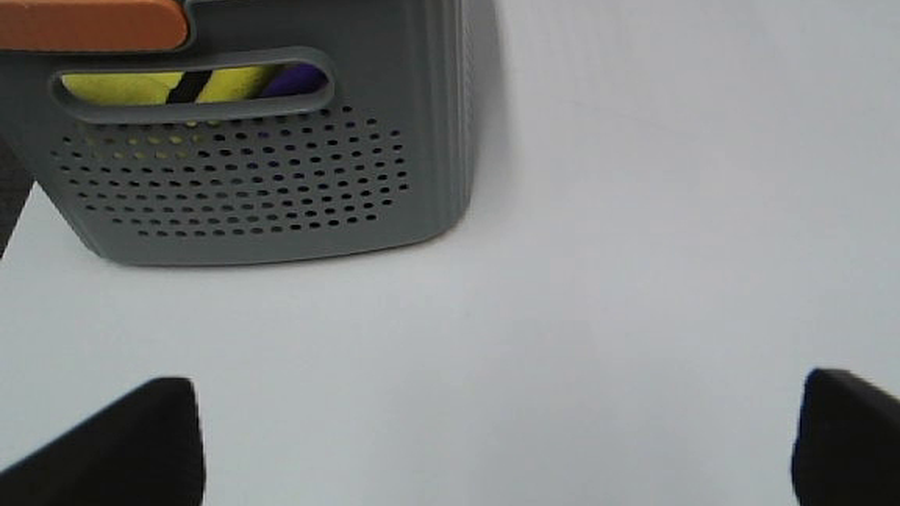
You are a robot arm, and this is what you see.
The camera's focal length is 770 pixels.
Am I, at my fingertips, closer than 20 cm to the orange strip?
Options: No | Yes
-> No
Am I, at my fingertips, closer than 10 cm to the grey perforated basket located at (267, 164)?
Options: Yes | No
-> No
